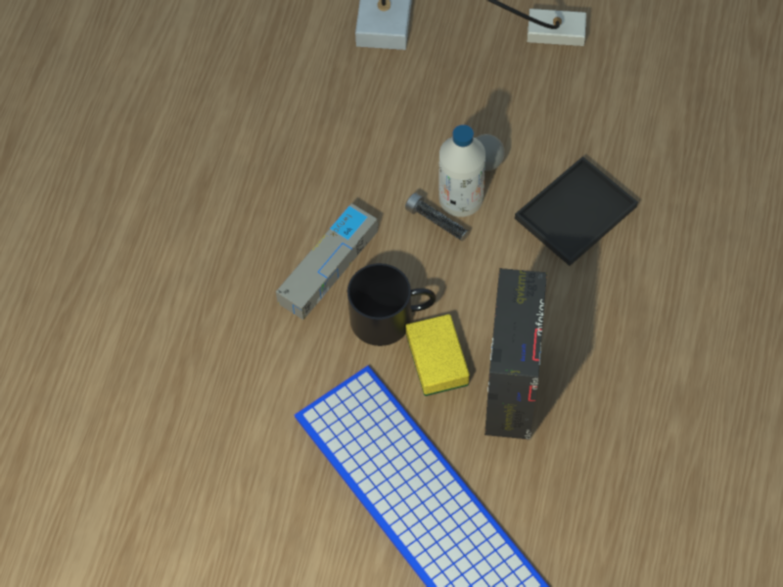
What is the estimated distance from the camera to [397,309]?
2.38 meters

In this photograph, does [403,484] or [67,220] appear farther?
[67,220]

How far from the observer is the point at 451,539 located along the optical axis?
220.1cm

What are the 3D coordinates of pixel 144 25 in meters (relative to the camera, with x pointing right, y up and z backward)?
(-0.404, 0.438, -2.646)

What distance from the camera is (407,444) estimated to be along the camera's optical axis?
2.27 metres

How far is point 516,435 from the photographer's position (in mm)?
2276

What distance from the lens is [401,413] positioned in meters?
2.29

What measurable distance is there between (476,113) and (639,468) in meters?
0.64

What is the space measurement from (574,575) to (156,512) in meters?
0.58

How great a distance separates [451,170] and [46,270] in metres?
0.63

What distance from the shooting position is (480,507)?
2.22 metres

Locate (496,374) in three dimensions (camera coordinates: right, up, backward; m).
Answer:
(0.137, -0.105, -2.108)

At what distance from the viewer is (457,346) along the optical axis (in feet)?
7.60

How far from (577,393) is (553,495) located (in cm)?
16.0

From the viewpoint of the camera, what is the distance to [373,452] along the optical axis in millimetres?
2261

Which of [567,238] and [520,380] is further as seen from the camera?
[567,238]
